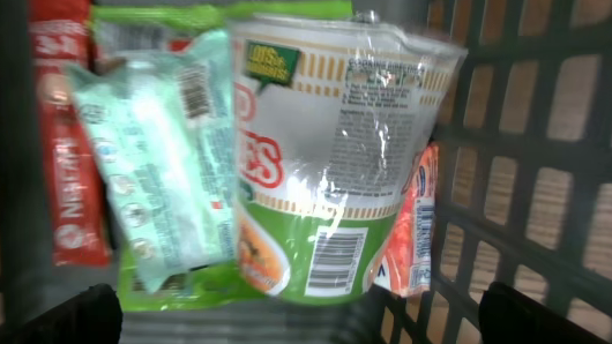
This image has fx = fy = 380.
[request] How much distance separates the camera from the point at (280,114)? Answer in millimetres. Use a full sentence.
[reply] From where the picture was taken, the point at (280,114) is about 126 millimeters away.
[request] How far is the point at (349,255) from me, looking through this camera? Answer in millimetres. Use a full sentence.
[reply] The image puts the point at (349,255) at a depth of 146 millimeters.
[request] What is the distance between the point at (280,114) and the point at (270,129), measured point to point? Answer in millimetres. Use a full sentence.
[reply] Going straight from the point at (280,114) to the point at (270,129) covers 7 millimeters.
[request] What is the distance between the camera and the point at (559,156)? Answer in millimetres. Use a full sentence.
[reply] The image puts the point at (559,156) at a depth of 124 millimeters.
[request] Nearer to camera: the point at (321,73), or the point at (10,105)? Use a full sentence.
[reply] Weighing the point at (321,73) against the point at (10,105) for camera distance, the nearer is the point at (321,73).
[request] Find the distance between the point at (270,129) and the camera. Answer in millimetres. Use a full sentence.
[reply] In this image, the depth of the point at (270,129) is roughly 129 millimeters.
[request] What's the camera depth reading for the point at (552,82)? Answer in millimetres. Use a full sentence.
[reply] Measured from the camera, the point at (552,82) is 128 millimeters away.
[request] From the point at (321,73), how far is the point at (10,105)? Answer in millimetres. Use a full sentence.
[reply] The real-world distance between the point at (321,73) and the point at (10,105) is approximately 186 millimeters.
